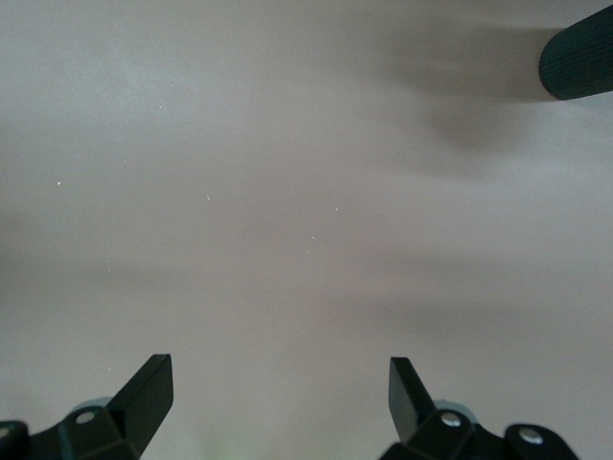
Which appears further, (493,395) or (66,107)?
(493,395)

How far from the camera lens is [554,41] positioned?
0.481 meters

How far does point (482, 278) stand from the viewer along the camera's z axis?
578 millimetres

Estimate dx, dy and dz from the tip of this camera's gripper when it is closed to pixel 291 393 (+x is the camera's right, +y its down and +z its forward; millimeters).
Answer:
(-18, 209, 450)

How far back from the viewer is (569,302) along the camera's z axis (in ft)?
1.924

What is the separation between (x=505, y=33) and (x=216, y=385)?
2.256ft

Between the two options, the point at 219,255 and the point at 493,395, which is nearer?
the point at 219,255

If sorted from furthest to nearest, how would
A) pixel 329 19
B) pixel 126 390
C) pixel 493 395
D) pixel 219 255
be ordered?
pixel 493 395
pixel 219 255
pixel 329 19
pixel 126 390

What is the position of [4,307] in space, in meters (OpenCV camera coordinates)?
(-0.482, 0.120, 0.581)

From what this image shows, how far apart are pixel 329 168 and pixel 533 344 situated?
43.9 centimetres

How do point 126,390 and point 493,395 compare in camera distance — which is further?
point 493,395

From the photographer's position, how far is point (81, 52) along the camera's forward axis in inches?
20.12

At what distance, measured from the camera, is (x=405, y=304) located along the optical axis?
585mm

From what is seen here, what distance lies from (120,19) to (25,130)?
0.692 feet

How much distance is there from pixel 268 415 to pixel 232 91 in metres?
0.519

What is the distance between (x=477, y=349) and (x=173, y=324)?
49.2 cm

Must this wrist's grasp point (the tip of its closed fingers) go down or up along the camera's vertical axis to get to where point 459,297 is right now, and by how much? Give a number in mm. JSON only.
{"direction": "down", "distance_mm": 45}

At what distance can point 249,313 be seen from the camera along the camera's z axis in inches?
23.07

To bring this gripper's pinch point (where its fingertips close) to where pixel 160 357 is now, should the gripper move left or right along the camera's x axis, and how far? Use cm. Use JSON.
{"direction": "left", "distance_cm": 4.7}

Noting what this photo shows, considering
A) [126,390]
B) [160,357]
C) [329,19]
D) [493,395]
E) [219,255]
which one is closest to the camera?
[126,390]

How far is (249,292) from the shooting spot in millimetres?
580

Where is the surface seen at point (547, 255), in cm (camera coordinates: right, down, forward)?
(37.1, 3.7, 57.2)

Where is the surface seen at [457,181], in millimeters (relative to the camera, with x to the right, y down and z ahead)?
(221, -74, 550)

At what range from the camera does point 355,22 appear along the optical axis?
0.507 meters

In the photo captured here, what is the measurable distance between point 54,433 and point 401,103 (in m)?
0.529

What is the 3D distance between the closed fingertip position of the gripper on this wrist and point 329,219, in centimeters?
40.5

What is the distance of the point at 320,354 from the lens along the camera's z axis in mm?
600
